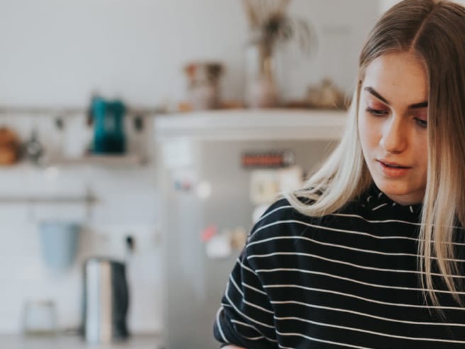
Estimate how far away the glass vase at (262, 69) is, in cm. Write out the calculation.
Edge pixels: (260, 39), (261, 108)
True span ≈ 25.4 cm
Span in pixels = √((261 − 260)² + (108 − 39)²) = 69 px
Focal length ≈ 890 px
Depth = focal length × true span ÷ span in pixels = 890 × 25.4 ÷ 69 = 327.6 cm
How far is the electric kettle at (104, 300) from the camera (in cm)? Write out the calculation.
Edge pixels: (103, 257), (102, 344)
True span ≈ 32.2 cm
Span in pixels = √((103 − 102)² + (344 − 257)²) = 87 px
Depth = focal length × true span ÷ span in pixels = 890 × 32.2 ÷ 87 = 329.4 cm
